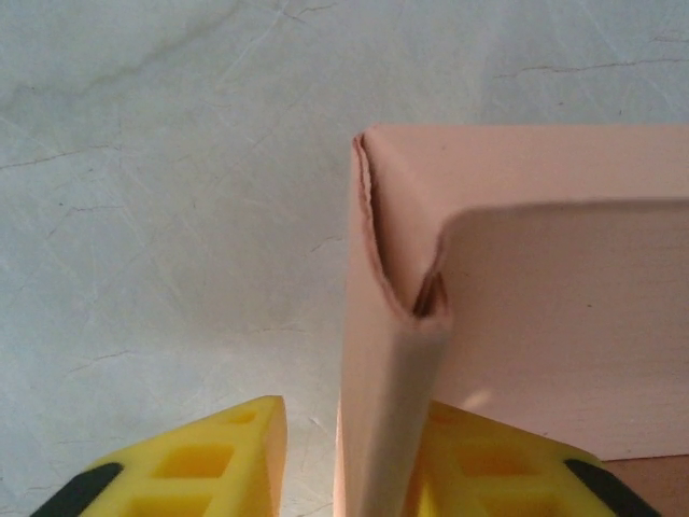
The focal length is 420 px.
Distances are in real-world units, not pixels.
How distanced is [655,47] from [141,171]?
0.162m

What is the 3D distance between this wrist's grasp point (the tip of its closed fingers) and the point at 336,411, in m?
0.042

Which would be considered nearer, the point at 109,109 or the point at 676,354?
the point at 109,109

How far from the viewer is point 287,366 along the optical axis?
0.421 feet

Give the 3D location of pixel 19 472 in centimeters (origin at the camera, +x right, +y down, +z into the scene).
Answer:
(-9.1, 6.1, 12.0)

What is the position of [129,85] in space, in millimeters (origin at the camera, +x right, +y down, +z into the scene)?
(-56, -46, 112)

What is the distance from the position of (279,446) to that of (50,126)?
3.93 inches

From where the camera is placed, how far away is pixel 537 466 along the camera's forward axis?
6.2cm

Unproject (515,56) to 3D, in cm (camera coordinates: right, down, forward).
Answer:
(5.3, -6.1, 12.7)

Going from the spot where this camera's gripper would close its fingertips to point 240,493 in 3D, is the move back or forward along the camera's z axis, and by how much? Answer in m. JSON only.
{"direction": "back", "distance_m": 0.036}

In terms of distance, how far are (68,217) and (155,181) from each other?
0.025 meters

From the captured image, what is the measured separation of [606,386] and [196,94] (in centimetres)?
15.4

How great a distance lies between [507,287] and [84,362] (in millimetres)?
124

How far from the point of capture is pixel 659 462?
0.469 feet

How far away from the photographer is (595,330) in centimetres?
13.1

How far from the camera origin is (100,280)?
0.383ft

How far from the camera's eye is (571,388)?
13.5cm

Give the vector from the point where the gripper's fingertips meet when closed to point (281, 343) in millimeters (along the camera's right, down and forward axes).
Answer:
(-18, -10, 34)

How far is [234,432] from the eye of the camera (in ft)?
0.239

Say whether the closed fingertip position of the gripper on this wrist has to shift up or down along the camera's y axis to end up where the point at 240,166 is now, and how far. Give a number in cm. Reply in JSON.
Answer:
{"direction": "up", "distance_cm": 6.1}

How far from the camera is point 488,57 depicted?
0.125 m

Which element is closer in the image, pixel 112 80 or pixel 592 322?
pixel 112 80

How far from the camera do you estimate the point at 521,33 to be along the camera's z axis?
0.126 meters
